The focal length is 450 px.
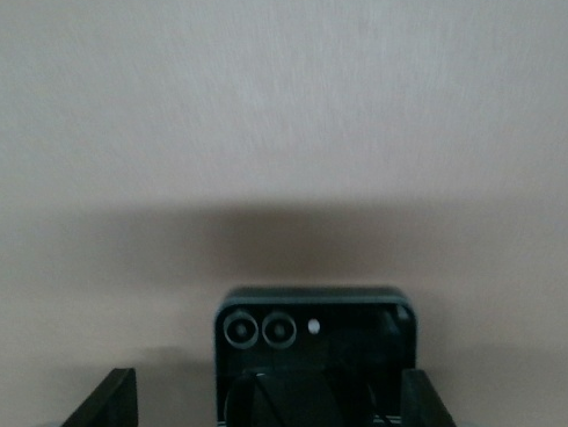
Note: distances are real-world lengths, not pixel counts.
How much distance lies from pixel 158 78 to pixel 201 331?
0.303 ft

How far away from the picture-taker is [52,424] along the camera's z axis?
0.174 meters

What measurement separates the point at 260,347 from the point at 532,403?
10.7 centimetres

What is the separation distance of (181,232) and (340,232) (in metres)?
0.057

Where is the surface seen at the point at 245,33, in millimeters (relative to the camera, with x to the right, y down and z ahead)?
(-13, -62, 153)

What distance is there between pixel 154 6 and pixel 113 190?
65mm

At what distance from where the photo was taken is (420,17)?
15.1cm

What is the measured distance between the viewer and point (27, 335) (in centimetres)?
17.0

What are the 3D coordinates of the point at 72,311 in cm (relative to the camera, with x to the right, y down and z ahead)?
(-7.8, 3.6, 16.9)

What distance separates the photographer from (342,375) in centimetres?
15.8

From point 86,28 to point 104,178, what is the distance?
0.169ft

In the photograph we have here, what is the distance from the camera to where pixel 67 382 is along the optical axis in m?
0.172

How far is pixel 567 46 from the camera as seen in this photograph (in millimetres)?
151

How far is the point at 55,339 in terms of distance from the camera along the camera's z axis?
170 millimetres

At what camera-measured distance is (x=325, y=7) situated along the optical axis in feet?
0.497

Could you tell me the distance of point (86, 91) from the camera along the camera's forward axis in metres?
0.158

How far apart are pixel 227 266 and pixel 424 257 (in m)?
0.072

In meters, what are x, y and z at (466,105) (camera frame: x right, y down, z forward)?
(0.064, -0.038, 0.154)
